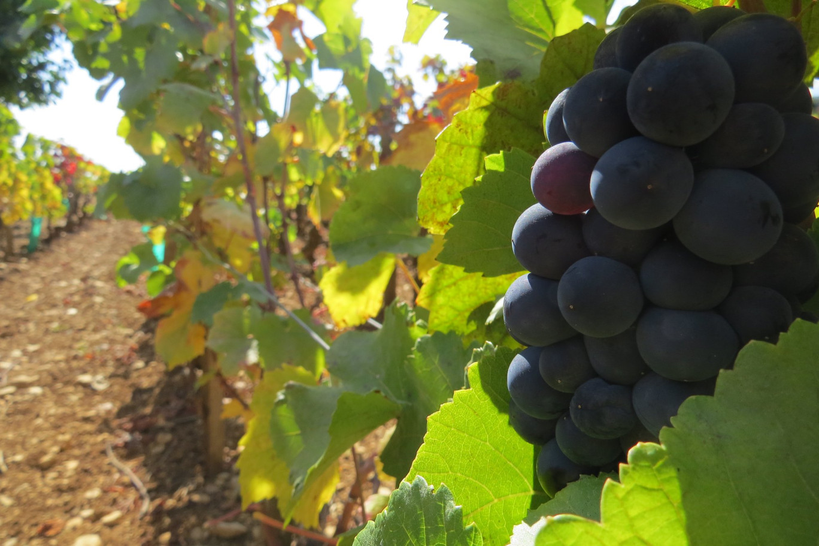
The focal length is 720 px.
Operator: The single grape at (681, 93): how wide?
Robot: My estimate is 14 mm.
Operator: Not the pixel distance, the real one: how far is the single grape at (681, 93) from the green grape leaf at (500, 125)?
Robot: It's about 42 mm.
Operator: I want the one farther from the camera, the single grape at (681, 93) or the green grape leaf at (500, 125).
Robot: The farther one is the green grape leaf.
